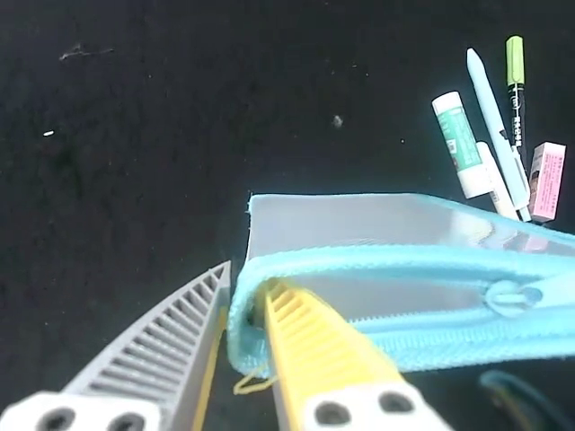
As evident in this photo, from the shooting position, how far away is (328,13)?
0.343 m

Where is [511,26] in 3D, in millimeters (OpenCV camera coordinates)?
(197, -154, 343)

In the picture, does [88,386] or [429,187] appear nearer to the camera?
[88,386]

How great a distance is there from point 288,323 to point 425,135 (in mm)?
271

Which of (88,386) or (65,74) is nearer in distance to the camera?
(88,386)

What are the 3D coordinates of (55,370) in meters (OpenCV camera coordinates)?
(-0.163, 0.117, 0.300)

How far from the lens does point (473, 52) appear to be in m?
0.336

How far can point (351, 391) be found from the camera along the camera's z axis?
0.259 feet

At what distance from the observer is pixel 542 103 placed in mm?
338

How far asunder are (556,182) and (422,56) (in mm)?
144

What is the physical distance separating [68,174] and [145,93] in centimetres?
8.8

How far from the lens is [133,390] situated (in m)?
0.083

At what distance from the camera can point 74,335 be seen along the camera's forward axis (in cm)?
30.5

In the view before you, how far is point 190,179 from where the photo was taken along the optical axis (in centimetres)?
32.3

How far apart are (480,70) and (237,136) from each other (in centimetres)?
20.3

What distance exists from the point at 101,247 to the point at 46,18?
198 millimetres

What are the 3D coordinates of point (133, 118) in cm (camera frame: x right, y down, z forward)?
(-11.5, -7.4, 32.9)

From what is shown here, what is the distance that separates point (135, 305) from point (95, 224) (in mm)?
70

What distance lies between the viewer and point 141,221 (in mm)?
318

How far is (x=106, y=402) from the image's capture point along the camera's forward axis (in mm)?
74
